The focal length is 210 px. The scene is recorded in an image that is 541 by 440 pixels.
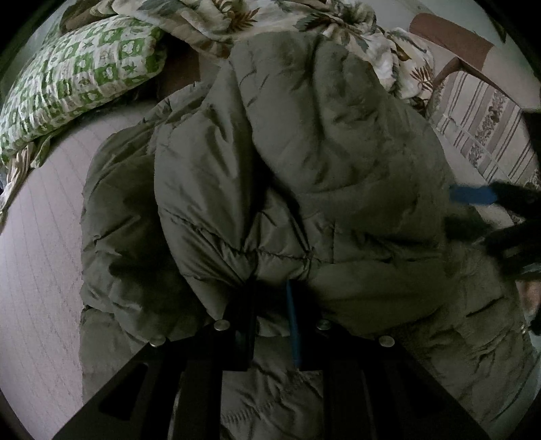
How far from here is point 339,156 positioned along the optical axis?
86 mm

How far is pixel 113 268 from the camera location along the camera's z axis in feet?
0.250

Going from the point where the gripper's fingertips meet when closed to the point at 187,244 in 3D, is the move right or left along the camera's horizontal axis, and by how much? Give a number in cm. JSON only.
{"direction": "left", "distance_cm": 3.8}

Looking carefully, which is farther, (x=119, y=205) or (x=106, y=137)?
(x=106, y=137)

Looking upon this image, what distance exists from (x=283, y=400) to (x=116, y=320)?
0.368ft

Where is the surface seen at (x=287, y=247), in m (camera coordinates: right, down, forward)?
(0.008, 0.008, 0.097)

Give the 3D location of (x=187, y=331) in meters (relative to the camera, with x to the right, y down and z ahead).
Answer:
(-0.042, 0.052, 0.091)

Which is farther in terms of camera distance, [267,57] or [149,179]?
[149,179]

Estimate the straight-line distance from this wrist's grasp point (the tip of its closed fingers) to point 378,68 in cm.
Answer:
57.8

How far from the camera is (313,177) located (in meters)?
0.088

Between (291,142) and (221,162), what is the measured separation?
0.032 metres

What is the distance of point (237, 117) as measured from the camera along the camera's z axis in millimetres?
92

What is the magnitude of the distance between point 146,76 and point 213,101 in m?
0.286

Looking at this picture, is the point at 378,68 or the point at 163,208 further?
the point at 378,68

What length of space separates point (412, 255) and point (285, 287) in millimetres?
82

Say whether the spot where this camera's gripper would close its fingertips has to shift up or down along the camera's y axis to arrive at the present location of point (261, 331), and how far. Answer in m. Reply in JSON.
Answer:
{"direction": "down", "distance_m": 0.020}

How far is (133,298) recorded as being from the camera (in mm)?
76

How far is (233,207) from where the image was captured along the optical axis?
90 millimetres

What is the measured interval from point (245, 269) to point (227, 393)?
0.071 meters

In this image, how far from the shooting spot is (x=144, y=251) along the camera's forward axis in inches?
3.53

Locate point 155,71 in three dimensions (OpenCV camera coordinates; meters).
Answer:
(-0.193, -0.267, 0.229)

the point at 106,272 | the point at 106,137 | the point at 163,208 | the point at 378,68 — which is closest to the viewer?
the point at 106,272

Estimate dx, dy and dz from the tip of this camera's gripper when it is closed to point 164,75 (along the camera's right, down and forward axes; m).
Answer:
(-0.212, -0.346, 0.156)

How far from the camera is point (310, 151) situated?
8.5 cm

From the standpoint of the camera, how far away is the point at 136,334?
0.246ft

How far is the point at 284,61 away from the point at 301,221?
0.276ft

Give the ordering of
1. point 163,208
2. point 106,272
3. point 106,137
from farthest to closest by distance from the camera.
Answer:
point 106,137 → point 163,208 → point 106,272
